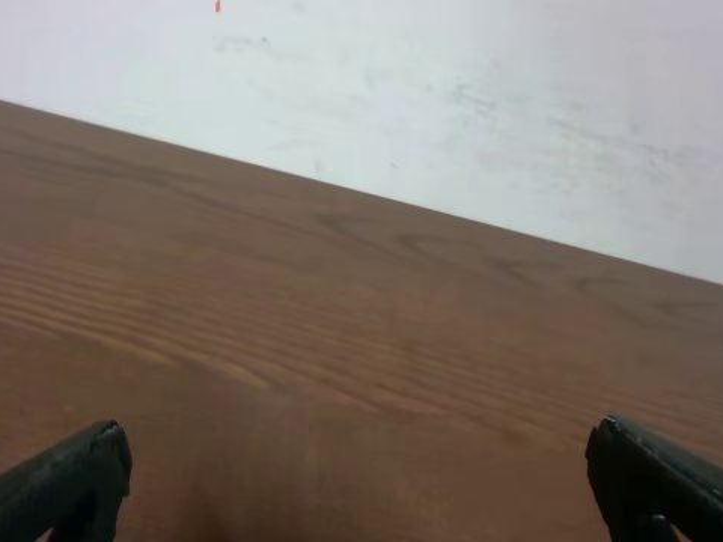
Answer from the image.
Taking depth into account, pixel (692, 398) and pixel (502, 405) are 0.195 metres apart.
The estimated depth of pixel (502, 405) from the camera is 0.358 metres.
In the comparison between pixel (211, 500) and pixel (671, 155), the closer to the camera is pixel (211, 500).
